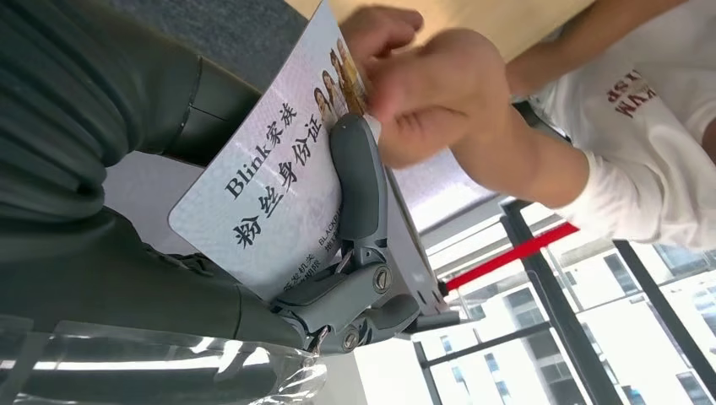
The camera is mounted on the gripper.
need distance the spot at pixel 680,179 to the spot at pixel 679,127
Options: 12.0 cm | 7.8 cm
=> 7.8 cm
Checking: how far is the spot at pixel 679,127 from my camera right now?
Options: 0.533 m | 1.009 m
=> 0.533 m
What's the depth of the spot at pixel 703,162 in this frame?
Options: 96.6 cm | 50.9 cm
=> 50.9 cm
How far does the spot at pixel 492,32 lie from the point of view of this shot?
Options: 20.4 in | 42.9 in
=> 20.4 in
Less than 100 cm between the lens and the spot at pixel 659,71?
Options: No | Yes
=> Yes
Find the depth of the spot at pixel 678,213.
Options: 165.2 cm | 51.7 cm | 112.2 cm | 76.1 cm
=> 51.7 cm
